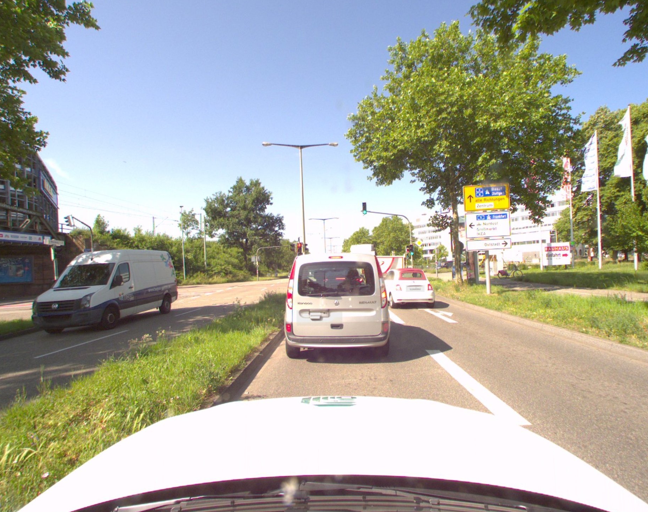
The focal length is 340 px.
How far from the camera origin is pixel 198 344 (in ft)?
18.8

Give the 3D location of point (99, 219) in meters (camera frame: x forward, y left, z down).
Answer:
(42.32, 27.65, -4.37)

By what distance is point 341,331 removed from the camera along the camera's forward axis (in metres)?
5.38

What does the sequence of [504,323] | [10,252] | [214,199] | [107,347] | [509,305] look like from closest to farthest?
[107,347] < [504,323] < [509,305] < [10,252] < [214,199]

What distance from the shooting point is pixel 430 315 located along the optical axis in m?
10.6

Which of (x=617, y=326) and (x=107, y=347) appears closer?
(x=617, y=326)

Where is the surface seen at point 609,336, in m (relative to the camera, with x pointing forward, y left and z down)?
(6.28, -5.27, 1.46)

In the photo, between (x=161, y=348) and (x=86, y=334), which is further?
(x=86, y=334)

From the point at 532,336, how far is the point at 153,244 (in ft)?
152

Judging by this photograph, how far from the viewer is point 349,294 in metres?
5.38

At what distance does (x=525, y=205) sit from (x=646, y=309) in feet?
30.7

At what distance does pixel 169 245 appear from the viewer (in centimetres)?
4947

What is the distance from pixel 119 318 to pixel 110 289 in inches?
38.7

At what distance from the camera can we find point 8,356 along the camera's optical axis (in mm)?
7310

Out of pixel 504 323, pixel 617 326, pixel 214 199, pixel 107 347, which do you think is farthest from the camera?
pixel 214 199

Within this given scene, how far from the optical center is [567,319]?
26.2 feet

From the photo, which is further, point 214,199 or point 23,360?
point 214,199

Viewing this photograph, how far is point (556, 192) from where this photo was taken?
46.5 ft

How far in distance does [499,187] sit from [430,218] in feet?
16.1

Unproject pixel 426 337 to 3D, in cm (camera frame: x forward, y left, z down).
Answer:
(724, -217, 173)

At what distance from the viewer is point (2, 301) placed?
28.2 meters

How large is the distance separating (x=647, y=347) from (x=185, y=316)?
12.8 meters

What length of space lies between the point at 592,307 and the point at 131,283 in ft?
46.6
